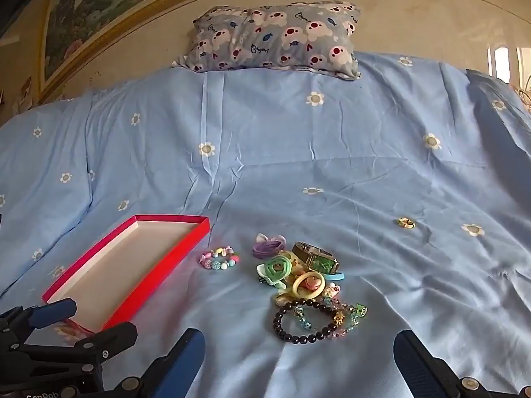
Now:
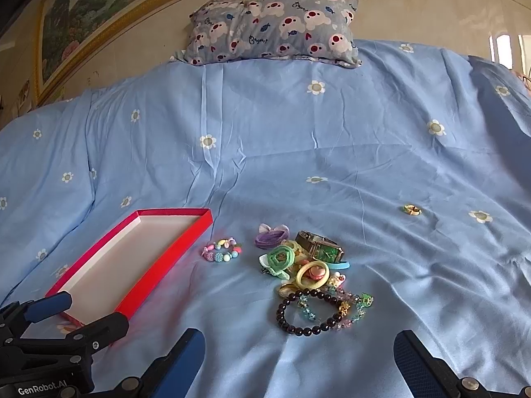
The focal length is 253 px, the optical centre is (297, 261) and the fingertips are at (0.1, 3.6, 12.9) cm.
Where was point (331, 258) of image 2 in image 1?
[327, 270]
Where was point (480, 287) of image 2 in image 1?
[471, 299]
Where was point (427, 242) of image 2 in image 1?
[420, 255]
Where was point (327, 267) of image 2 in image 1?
[322, 278]
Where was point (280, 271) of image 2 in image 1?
[277, 281]
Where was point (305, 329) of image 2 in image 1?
[301, 338]
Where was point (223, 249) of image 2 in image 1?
[221, 258]
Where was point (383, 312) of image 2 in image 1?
[376, 322]
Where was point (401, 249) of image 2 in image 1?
[395, 261]
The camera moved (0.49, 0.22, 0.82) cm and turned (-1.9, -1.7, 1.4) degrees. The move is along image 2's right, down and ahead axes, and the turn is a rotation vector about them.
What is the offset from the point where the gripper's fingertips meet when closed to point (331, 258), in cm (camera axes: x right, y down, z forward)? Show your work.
Match in image 1: (327, 270)
Lens distortion: small
Corrected for the turn = (327, 270) rotated by (1.9, 1.7, -1.4) degrees = (335, 261)
Shift in x = 335 - 331 = 4 px, too small to triangulate
Estimated depth ≈ 28.8 cm
Right of the camera = (x - centre x) · depth / focal length = (331 - 297) · 28.8 / 253 = 3.9 cm
Down from the camera = (y - centre y) · depth / focal length = (258 - 261) · 28.8 / 253 = -0.3 cm
Offset = (right, down, depth) - fingertips = (3.9, -0.3, 28.8) - (0.1, 3.6, 12.9) = (3.8, -3.9, 15.9) cm
Between the fingers? no
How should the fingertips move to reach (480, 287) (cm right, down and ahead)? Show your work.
Match in image 1: (471, 299)
Lens distortion: too large to triangulate
Estimated depth ≈ 22.0 cm
Right of the camera ≈ 19.8 cm
Down from the camera ≈ 2.8 cm
Offset = (right, down, depth) - fingertips = (19.8, 2.8, 22.0) - (0.1, 3.6, 12.9) = (19.7, -0.8, 9.1) cm
Between the fingers? no
